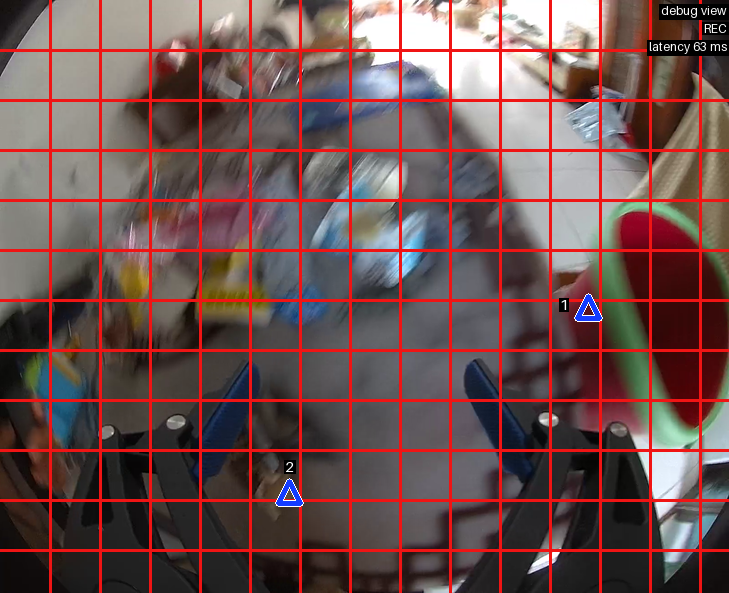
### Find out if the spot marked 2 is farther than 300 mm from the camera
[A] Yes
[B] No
B

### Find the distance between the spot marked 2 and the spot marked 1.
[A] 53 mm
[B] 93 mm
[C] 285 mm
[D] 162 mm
C

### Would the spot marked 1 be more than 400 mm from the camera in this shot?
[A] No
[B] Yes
A

